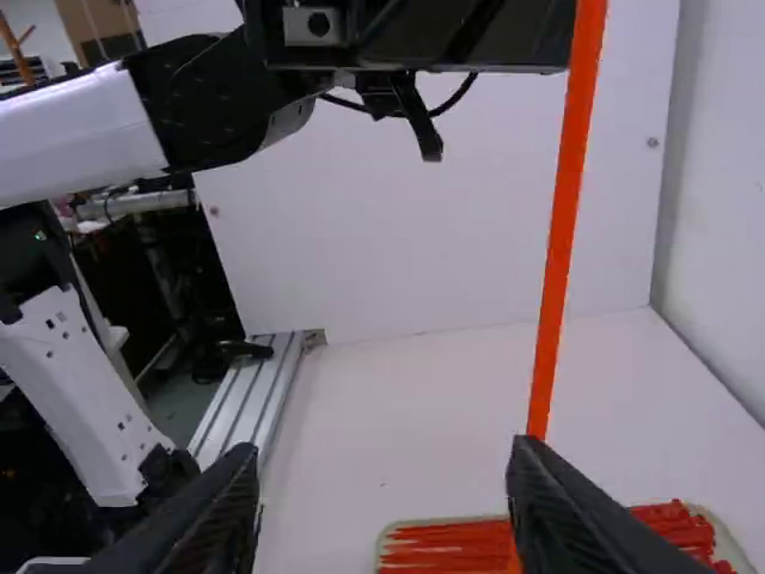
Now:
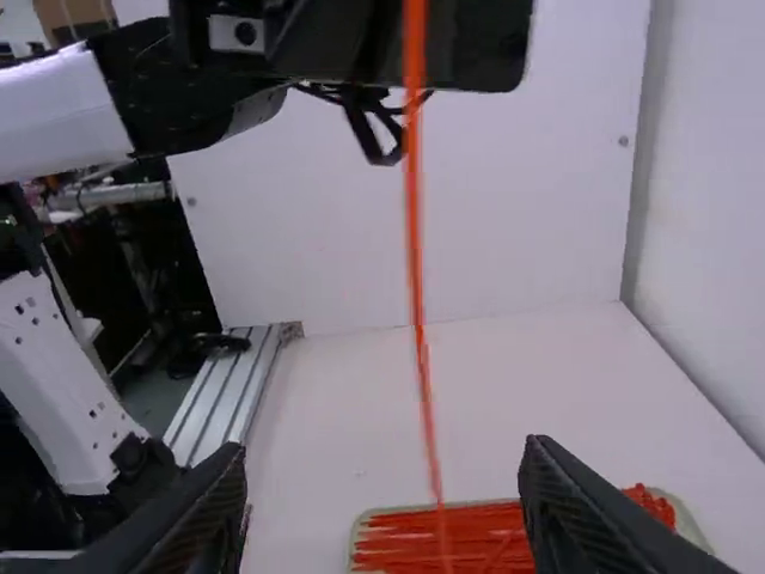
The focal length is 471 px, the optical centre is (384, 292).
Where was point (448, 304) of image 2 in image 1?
[472, 311]
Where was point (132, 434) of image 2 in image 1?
[158, 446]
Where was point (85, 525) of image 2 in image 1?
[115, 534]
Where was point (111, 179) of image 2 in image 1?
[137, 188]
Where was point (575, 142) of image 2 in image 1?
[601, 145]
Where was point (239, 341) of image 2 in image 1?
[262, 349]
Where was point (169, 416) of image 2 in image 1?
[193, 425]
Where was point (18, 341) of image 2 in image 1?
[49, 355]
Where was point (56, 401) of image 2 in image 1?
[85, 415]
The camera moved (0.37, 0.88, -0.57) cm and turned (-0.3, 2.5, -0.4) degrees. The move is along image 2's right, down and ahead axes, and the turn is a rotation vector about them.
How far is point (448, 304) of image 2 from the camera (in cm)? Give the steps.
In image 1: (472, 311)
Lens distortion: small
Corrected for the turn = (472, 311) rotated by (0.3, -2.5, 0.4) degrees = (451, 309)
Shift in y = 309 − 304 = 5 px, too small to triangulate
Estimated depth ≈ 90.7 cm
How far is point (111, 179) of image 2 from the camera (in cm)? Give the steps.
In image 1: (137, 188)
Lens distortion: small
Corrected for the turn = (137, 188) rotated by (0.3, -2.5, 0.4) degrees = (111, 181)
Shift in y = 181 − 179 = 2 px, too small to triangulate
Estimated depth ≈ 179.3 cm
